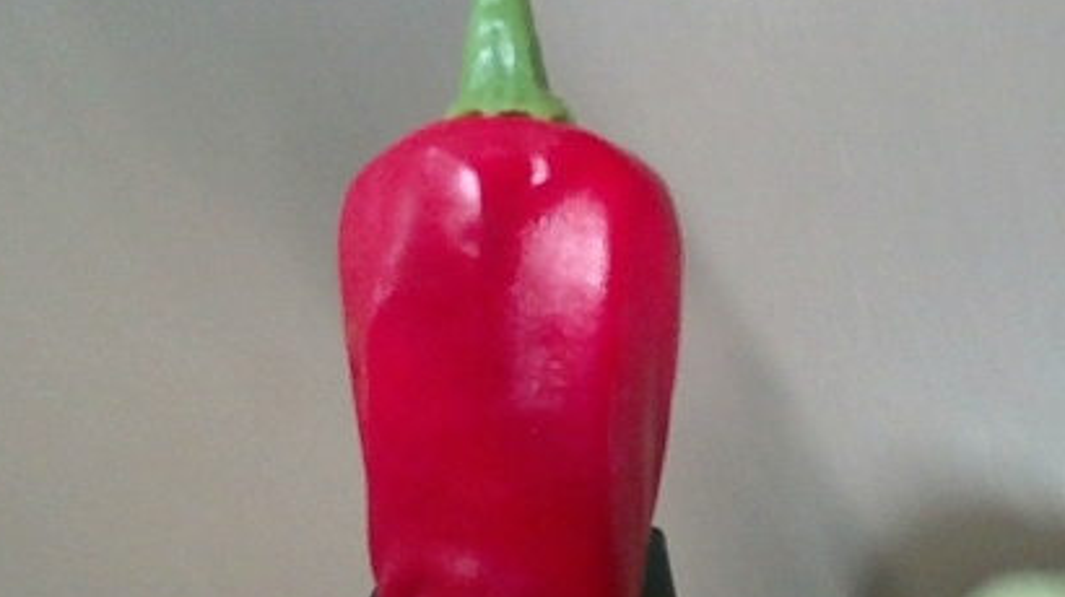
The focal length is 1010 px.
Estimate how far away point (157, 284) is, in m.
0.313
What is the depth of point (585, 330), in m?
0.103
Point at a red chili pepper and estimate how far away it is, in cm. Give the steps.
Pixel: (510, 245)
Opposite edges: (349, 349), (676, 349)
Apparent size = 676 − 349 = 327 px
Actual size ≈ 3.6 cm
Distance from the camera = focal length × actual size / apparent size = 1010 × 3.6 / 327 = 11.1 cm
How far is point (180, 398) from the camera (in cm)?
31.3
